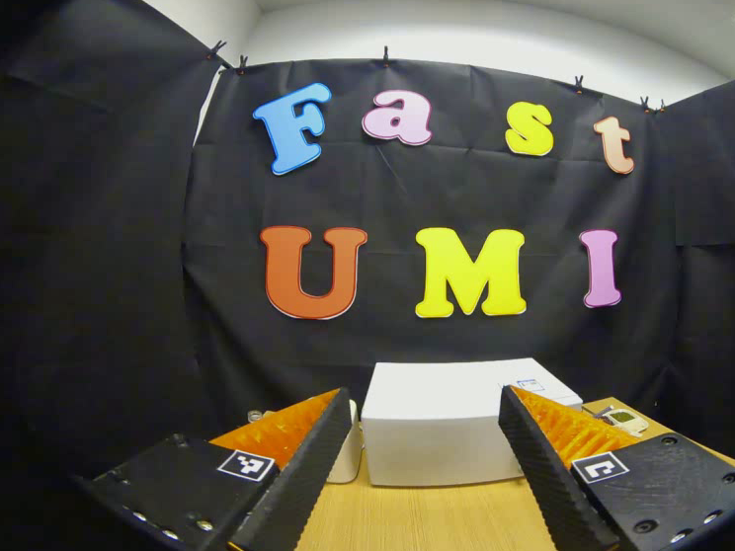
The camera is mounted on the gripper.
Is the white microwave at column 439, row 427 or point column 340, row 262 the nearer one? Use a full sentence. For the white microwave at column 439, row 427 versus point column 340, row 262, closer to the camera is the white microwave at column 439, row 427.
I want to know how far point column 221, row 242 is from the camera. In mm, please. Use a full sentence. Seen from the camera, point column 221, row 242 lies at a depth of 833mm.
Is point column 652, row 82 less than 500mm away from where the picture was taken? nope
